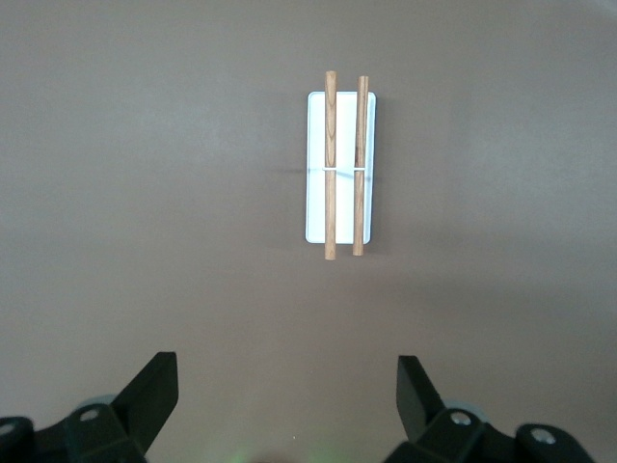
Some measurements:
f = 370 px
The camera is separated from point (137, 413) by 0.12 metres.
Point (179, 253) appears at a camera distance of 0.64 metres.
The picture puts point (379, 66) at a depth of 0.58 metres.
The distance between the lens and point (522, 93) is 0.58 metres.
Relative to the camera, point (174, 44) sits at a depth of 0.59 metres.
The distance between the lens and point (192, 311) is 0.66 metres.
The estimated distance from point (137, 413) to point (379, 66) is 0.59 metres.
In this image, the depth of point (528, 223) is roughly 0.61 metres.
